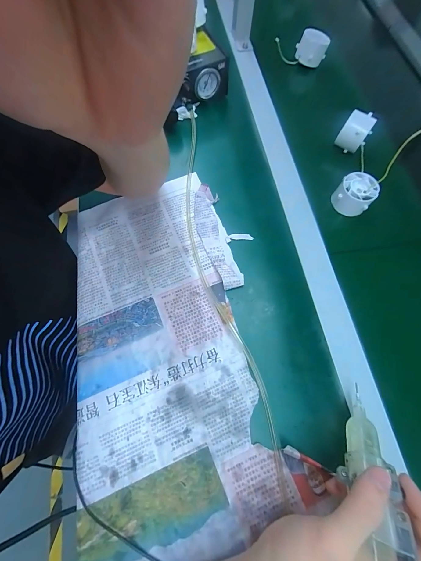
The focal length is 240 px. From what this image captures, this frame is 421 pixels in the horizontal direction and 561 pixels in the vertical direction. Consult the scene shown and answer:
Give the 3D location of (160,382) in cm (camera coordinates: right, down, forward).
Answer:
(-5.9, 11.9, 28.6)

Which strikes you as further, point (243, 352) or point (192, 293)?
point (192, 293)

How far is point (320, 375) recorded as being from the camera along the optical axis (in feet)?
0.93

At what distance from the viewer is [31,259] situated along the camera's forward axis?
10.41 inches

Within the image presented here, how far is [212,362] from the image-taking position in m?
0.29

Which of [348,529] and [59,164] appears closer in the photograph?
[348,529]

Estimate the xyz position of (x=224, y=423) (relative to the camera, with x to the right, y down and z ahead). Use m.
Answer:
(0.015, 0.158, 0.270)

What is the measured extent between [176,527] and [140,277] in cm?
27.0

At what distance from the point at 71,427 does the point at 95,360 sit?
0.23 metres

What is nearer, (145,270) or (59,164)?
(59,164)

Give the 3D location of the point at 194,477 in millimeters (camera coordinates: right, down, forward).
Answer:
(-17, 206, 256)

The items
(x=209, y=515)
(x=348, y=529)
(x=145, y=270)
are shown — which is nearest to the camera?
(x=348, y=529)

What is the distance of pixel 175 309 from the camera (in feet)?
1.03

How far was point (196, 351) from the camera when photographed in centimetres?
29.5

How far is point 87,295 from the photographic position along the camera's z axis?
0.32m

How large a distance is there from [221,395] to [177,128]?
42.7 centimetres

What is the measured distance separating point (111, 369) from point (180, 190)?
0.873ft

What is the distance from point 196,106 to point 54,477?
1.20m

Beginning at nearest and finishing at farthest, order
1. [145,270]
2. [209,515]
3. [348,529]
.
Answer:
1. [348,529]
2. [209,515]
3. [145,270]

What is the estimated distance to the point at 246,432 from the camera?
0.27 meters

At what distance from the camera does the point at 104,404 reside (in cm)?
27.8

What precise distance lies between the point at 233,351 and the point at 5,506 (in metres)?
1.03

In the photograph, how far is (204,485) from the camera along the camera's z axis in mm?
253
